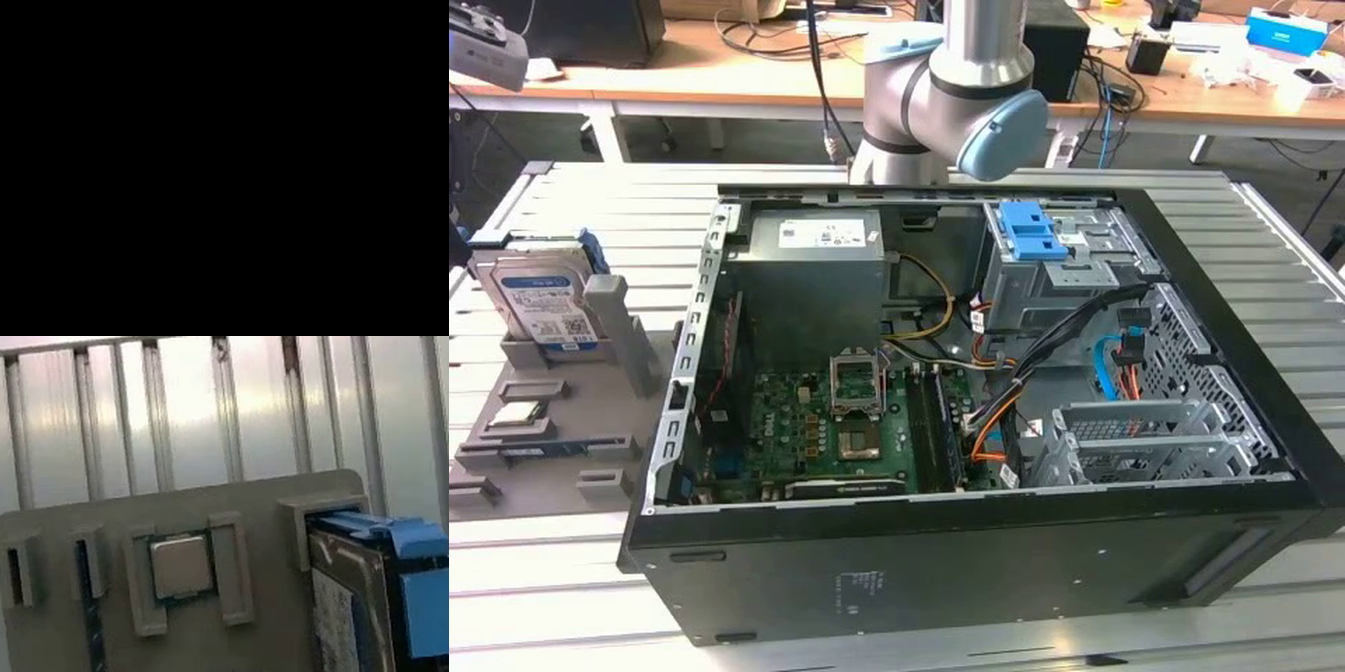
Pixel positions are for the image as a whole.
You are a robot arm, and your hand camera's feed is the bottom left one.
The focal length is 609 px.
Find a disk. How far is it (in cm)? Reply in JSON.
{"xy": [348, 630], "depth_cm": 24.1}
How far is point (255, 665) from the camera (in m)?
0.34
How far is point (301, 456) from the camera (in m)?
0.35
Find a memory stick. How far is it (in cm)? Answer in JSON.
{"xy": [94, 630], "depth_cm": 31.9}
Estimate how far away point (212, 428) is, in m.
0.35
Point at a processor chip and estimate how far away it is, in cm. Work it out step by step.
Pixel: (181, 567)
Endpoints: (178, 537), (185, 597)
Span in the image = sqrt((185 - 178)^2 + (597 - 537)^2) = 60 px
Actual span ≈ 3.3 cm
Distance from the camera = focal length * actual span / span in the image = 609 * 3.3 / 60 = 33.5 cm
